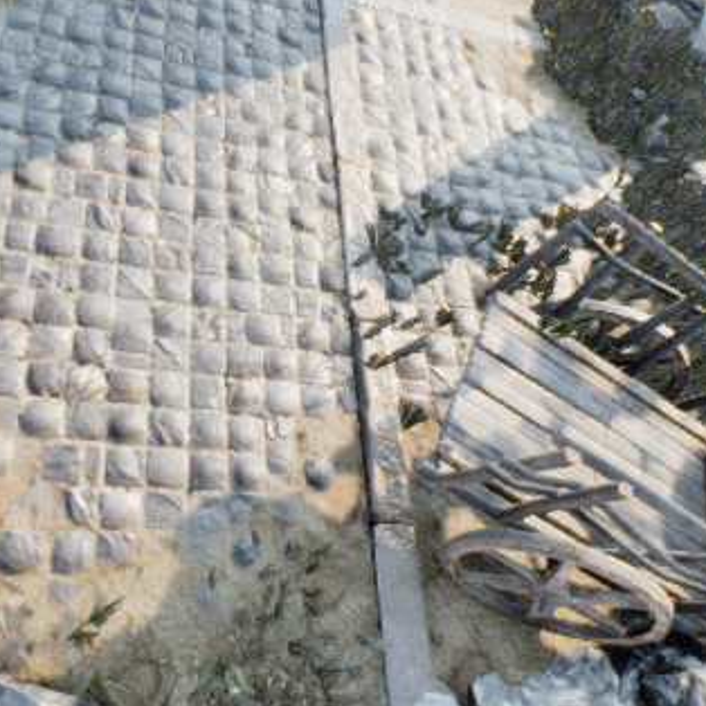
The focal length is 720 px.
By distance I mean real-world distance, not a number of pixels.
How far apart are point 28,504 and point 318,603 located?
1756 mm

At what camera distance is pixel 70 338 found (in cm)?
433

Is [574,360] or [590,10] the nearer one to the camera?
[574,360]

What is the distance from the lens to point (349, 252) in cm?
544

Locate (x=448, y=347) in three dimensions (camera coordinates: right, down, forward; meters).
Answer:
(0.68, -0.06, 5.51)

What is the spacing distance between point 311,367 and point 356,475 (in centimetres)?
78

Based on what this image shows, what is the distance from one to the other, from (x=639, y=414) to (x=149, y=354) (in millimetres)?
3148

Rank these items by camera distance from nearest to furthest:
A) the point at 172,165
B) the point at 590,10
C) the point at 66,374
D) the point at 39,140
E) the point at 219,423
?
1. the point at 66,374
2. the point at 219,423
3. the point at 39,140
4. the point at 172,165
5. the point at 590,10

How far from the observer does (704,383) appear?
253 inches

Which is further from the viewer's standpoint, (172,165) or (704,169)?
(704,169)

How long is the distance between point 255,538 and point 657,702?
8.66 feet

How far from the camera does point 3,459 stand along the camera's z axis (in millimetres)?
3884

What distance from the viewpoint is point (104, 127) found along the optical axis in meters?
5.10

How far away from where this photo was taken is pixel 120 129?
5.15 m

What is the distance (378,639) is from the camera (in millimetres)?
4247

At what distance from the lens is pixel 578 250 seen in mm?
6548

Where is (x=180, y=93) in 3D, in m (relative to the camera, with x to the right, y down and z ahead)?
(-1.39, -2.09, 5.53)

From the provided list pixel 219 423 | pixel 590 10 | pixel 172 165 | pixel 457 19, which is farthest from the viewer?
pixel 590 10

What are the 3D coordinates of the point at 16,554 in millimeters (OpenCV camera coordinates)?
(-1811, 1072, 3726)

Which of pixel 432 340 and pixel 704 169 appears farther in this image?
pixel 704 169

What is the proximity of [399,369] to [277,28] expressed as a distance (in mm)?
3379

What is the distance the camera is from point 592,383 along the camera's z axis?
475 centimetres

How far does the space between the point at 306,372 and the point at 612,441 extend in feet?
6.39
